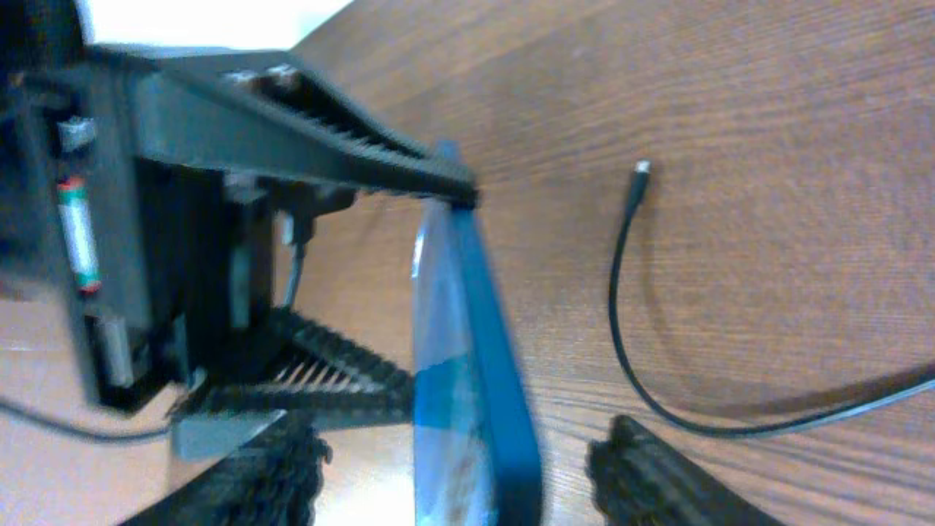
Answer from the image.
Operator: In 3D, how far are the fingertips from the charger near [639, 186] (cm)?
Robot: 21.4
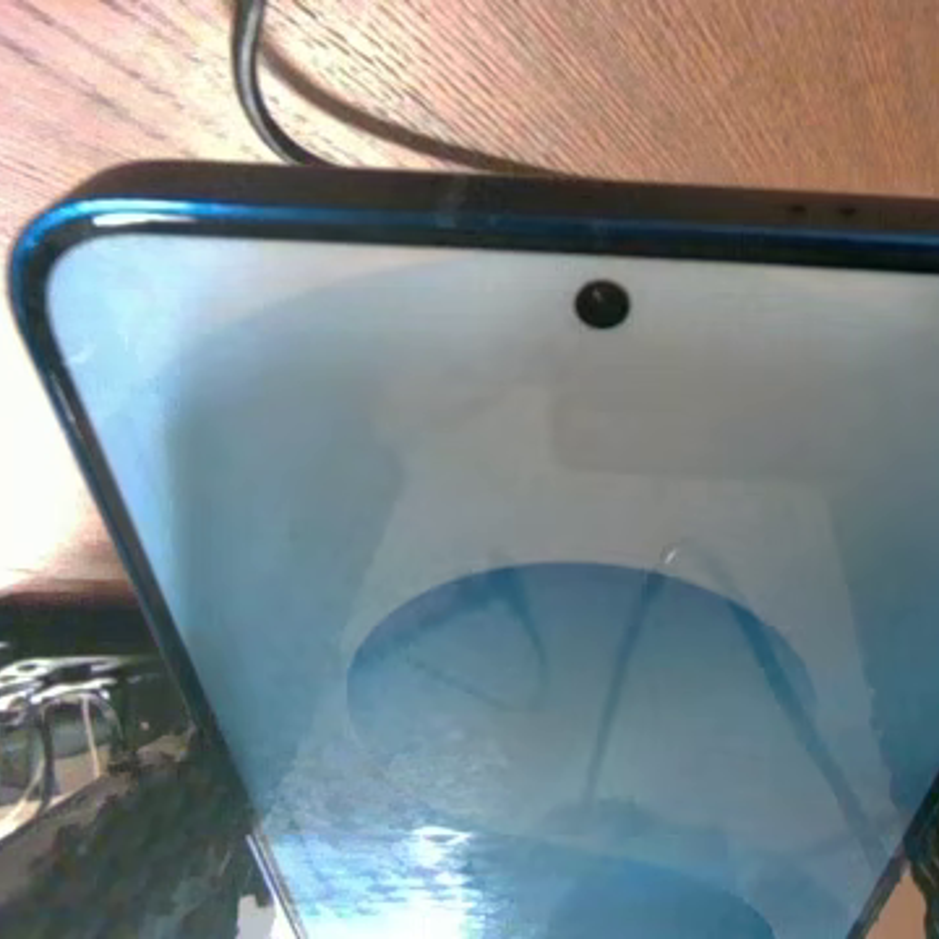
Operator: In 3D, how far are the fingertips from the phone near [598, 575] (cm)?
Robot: 3.8
